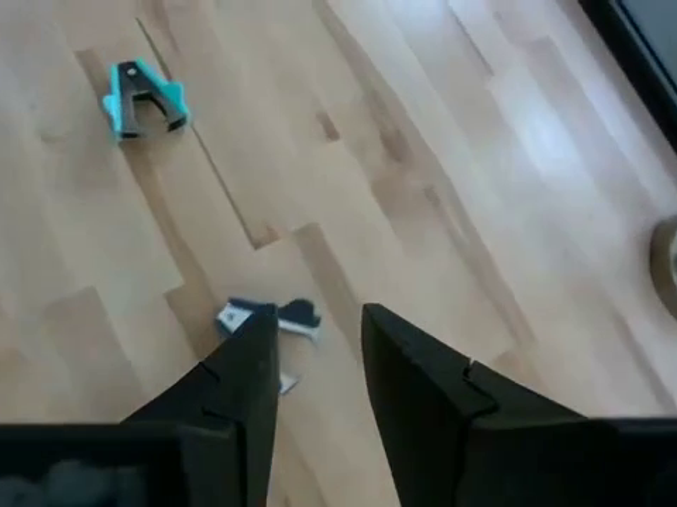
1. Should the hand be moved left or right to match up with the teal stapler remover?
left
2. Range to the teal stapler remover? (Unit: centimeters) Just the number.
26.5
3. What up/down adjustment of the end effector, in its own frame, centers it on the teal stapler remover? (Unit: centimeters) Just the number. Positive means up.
5.2
